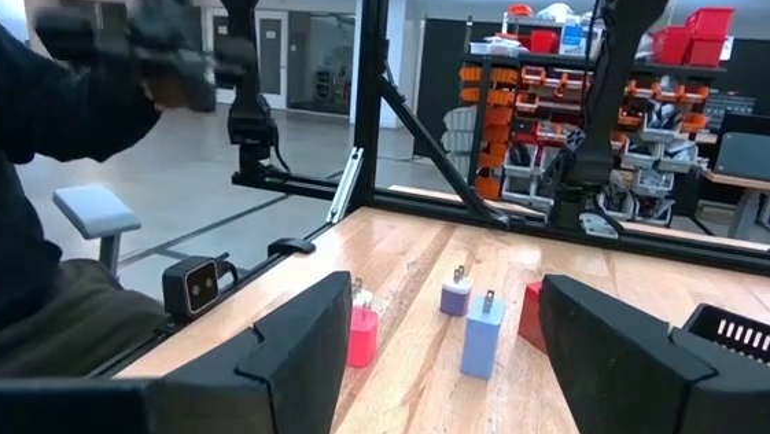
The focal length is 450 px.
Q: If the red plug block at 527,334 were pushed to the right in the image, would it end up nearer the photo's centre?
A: No
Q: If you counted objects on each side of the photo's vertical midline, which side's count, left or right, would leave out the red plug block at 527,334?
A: Left
